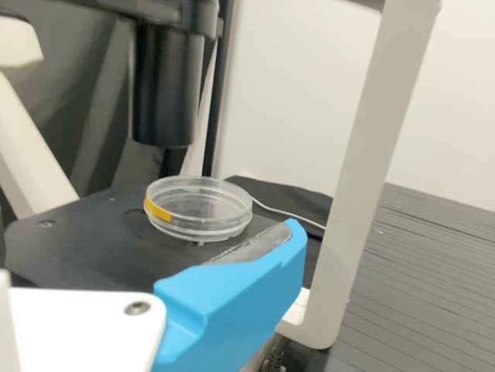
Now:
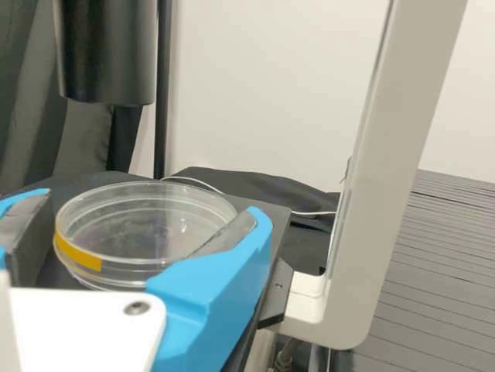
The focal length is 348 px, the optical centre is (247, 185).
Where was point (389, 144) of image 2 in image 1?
[335, 240]
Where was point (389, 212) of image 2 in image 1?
[338, 291]
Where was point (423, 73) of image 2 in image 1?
[354, 195]
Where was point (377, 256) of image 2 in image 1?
[332, 326]
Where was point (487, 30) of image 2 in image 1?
out of view
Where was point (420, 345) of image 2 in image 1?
out of view
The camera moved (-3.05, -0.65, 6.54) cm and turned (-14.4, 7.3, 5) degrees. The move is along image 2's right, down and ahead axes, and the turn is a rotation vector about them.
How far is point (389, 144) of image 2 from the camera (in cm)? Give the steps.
Match in image 1: (335, 240)
Lens distortion: small
Without the rotation = (335, 240) rotated by (14.4, -7.3, -5) degrees = (289, 146)
Parallax in x = 289 − 389 = -100 px
Pixels from centre = 289 − 247 = 42 px
Depth = (focal length × move right − pixels from centre × move ahead) ÷ parallax = (348 × (-3.05) − 42 × 6.54) ÷ (-100) = (-1061.4 − 274.68) ÷ (-100) = -1336.08 ÷ (-100) = 13.4 cm
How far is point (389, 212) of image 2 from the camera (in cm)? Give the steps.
Match in image 1: (338, 291)
Lens distortion: small
Without the rotation = (338, 291) rotated by (14.4, -7.3, -5) degrees = (294, 193)
Parallax in x = 294 − 389 = -95 px
Pixels from centre = 294 − 247 = 47 px
Depth = (focal length × move right − pixels from centre × move ahead) ÷ parallax = (348 × (-3.05) − 47 × 6.54) ÷ (-95) = (-1061.4 − 307.38) ÷ (-95) = -1368.78 ÷ (-95) = 14.4 cm
